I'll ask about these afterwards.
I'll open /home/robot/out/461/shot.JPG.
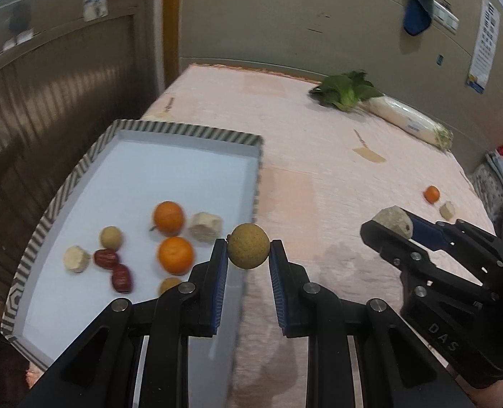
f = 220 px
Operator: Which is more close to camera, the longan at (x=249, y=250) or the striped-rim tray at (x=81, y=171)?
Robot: The closer one is the longan.
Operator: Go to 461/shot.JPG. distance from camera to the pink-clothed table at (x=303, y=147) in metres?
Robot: About 0.346 m from the camera.
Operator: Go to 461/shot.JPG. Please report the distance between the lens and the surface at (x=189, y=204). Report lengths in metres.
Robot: Its depth is about 0.244 m.
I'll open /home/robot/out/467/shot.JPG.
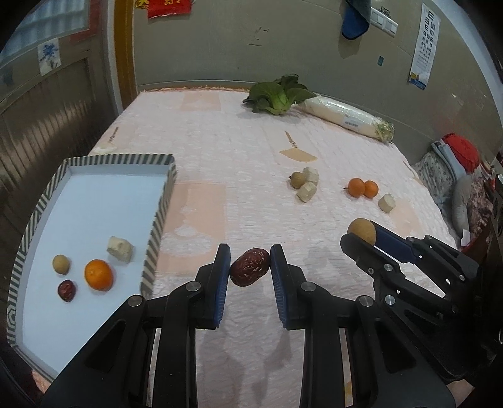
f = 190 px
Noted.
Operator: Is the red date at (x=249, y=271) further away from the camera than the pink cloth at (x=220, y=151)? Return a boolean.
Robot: false
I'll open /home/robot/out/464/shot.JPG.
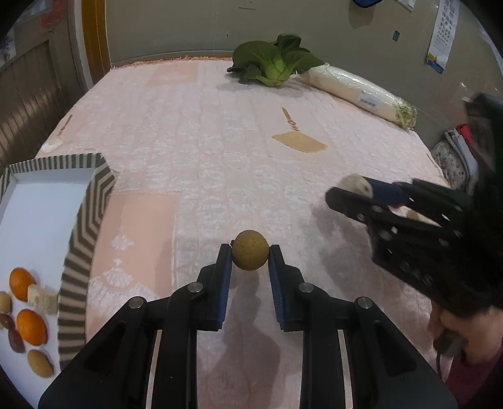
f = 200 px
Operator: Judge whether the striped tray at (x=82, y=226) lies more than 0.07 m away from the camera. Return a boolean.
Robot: true
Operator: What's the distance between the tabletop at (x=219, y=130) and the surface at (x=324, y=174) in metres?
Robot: Roughly 0.136 m in a straight line.
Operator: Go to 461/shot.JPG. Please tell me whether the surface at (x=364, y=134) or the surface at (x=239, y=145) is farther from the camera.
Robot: The farther one is the surface at (x=364, y=134).
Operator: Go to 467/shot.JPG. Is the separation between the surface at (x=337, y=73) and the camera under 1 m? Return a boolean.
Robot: true
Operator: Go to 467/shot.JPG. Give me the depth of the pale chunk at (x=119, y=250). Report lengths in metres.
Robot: That's 0.164 m.
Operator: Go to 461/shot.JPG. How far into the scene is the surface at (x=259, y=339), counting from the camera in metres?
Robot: 0.167 m from the camera.
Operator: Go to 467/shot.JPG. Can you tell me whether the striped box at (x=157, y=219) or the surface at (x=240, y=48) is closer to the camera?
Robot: The nearer one is the striped box at (x=157, y=219).
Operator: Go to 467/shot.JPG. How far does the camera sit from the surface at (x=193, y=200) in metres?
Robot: It's roughly 0.253 m from the lens.
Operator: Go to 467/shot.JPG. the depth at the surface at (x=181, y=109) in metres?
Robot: That's 0.421 m.
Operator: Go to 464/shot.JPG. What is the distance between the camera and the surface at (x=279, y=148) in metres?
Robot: Somewhere near 0.227 m.
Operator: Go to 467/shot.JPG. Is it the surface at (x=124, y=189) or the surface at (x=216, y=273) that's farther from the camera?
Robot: The surface at (x=124, y=189) is further.
